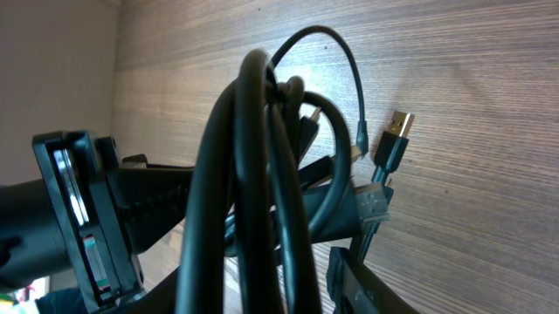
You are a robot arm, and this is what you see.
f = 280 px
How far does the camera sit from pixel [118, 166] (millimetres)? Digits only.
189

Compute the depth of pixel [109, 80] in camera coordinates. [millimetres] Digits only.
753

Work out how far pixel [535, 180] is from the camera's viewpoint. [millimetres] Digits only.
240

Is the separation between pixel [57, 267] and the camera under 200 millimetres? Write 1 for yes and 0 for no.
1

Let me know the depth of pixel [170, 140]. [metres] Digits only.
0.589

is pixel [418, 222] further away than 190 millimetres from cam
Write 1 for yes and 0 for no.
1

